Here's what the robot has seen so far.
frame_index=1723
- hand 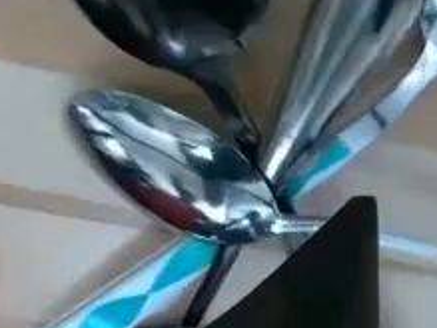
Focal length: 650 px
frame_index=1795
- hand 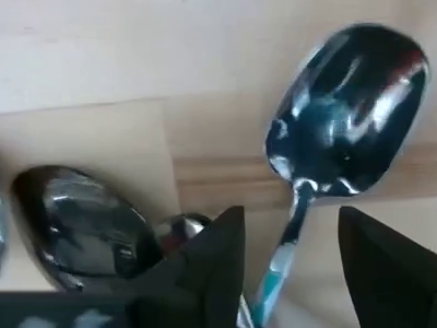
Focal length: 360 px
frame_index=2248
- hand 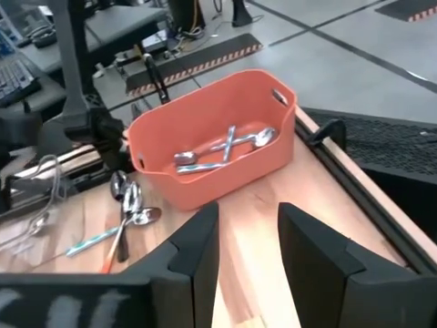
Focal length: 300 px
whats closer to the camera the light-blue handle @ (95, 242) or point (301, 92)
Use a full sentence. Weighing the light-blue handle @ (95, 242) against point (301, 92) for camera distance, the nearer is the light-blue handle @ (95, 242).
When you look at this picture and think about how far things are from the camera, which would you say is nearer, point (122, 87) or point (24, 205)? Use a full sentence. Looking at point (122, 87) and point (24, 205), what sits nearer the lens is point (24, 205).
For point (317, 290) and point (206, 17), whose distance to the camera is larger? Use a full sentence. Looking at point (317, 290) and point (206, 17), the one further back is point (206, 17).
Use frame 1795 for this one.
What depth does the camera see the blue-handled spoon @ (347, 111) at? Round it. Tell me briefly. The blue-handled spoon @ (347, 111) sits 9 cm from the camera.
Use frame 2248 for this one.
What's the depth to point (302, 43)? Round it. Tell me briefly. The picture puts point (302, 43) at a depth of 293 cm.
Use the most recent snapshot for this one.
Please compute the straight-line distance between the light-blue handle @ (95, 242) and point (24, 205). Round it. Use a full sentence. The distance of the light-blue handle @ (95, 242) from point (24, 205) is about 24 cm.
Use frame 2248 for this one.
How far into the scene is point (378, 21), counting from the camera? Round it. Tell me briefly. From the lens, point (378, 21) is about 283 cm away.
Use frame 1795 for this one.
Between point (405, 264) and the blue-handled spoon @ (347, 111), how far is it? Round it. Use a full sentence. A string stretched from the blue-handled spoon @ (347, 111) to point (405, 264) would measure 4 cm.
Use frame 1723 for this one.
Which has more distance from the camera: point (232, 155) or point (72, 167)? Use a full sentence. Looking at point (72, 167) and point (232, 155), the one further back is point (72, 167).
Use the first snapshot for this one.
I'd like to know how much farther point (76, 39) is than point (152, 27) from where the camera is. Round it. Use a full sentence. The offset in depth of point (76, 39) relative to point (152, 27) is 2 cm.
